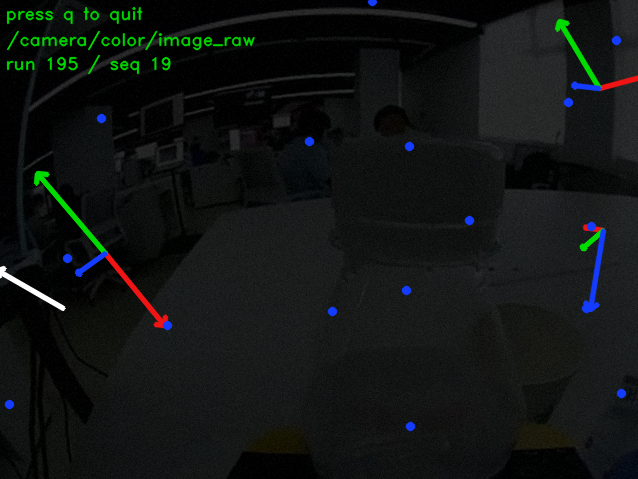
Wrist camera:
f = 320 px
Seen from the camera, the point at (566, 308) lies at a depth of 27.3 centimetres.
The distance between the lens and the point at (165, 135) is 304.7 centimetres.
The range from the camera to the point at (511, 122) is 329.4 centimetres.
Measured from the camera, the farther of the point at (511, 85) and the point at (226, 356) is the point at (511, 85).
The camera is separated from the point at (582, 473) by 4.2 centimetres.
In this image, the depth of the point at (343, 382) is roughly 5.9 centimetres.
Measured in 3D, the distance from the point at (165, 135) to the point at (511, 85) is 400.7 centimetres.
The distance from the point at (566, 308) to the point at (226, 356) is 36.6 centimetres.
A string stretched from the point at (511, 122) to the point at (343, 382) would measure 425.6 centimetres.
